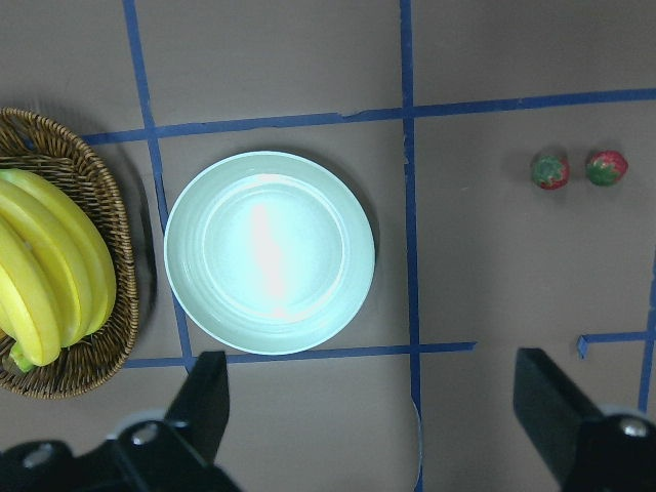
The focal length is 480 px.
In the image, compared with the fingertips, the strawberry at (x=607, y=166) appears higher.
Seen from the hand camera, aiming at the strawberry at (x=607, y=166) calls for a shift up.
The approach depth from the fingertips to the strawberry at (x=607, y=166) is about 279 millimetres.
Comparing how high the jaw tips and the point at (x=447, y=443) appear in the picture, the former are higher.
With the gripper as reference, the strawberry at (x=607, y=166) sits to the right.
